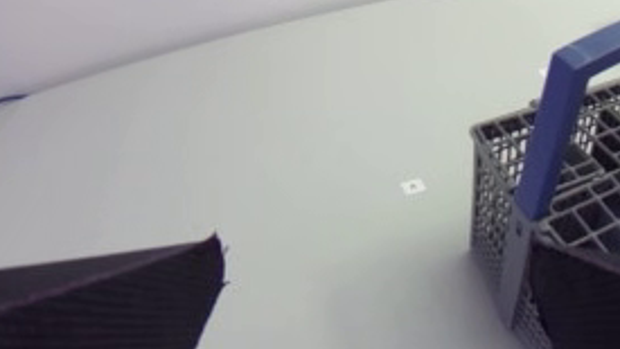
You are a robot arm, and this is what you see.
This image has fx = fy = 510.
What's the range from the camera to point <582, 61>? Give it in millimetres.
The camera is 182 millimetres from point <582, 61>.
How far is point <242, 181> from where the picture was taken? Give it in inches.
Close to 19 inches.
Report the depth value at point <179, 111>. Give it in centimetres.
Roughly 59 centimetres.
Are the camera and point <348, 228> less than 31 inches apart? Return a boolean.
True
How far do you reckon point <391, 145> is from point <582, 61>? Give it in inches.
About 12 inches apart.
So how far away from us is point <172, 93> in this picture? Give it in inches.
That's 24 inches.
